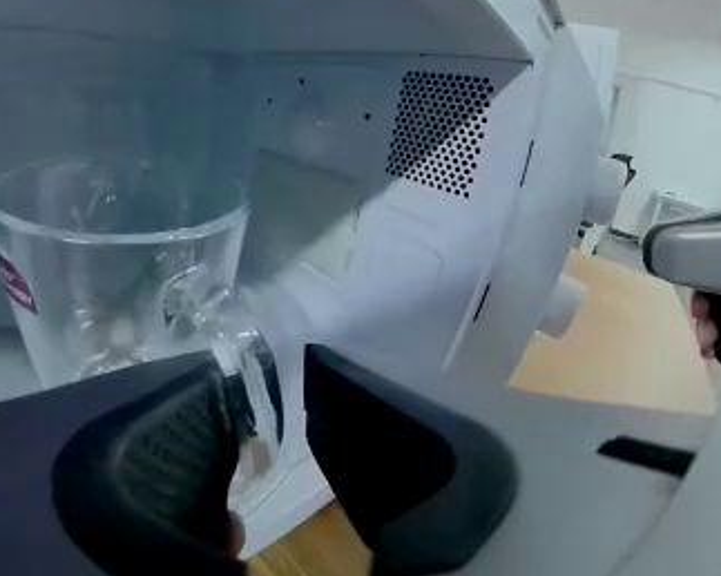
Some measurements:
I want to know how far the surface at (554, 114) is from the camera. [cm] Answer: around 15.0 centimeters
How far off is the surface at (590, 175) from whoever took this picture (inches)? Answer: around 6.4 inches
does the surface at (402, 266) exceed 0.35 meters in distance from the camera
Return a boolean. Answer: false
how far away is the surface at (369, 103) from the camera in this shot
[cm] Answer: around 18.2 centimeters
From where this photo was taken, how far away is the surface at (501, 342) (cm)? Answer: around 20.9 centimeters
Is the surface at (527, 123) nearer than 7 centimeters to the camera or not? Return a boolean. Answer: false
